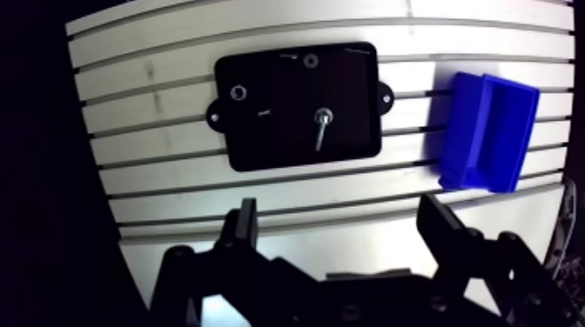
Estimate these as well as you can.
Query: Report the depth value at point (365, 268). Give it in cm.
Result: 50.6 centimeters.
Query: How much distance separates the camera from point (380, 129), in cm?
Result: 41.4 centimeters.
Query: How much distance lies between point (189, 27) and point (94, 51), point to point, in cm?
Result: 14.4 centimeters.
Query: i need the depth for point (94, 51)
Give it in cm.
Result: 39.1 centimeters.
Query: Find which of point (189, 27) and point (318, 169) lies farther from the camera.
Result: Point (318, 169).
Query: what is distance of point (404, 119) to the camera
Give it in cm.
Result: 42.8 centimeters.
